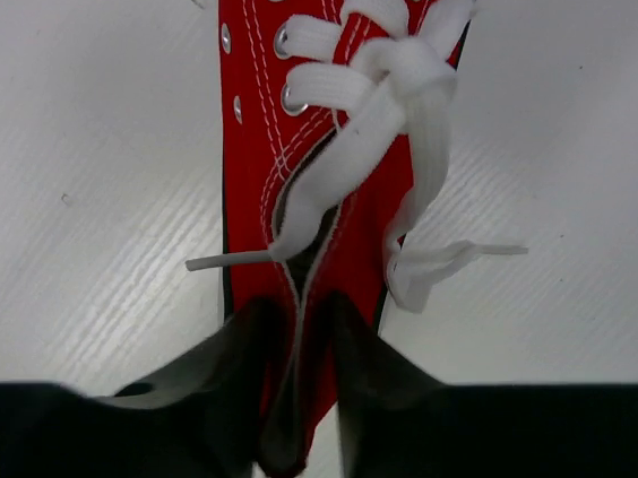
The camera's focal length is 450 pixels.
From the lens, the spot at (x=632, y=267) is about 188 millimetres away.
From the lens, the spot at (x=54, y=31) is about 166 millimetres away.
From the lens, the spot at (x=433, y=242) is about 184 millimetres away.
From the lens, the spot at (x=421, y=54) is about 84 millimetres away.
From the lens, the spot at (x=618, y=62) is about 173 millimetres away.
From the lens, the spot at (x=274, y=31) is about 115 millimetres away.
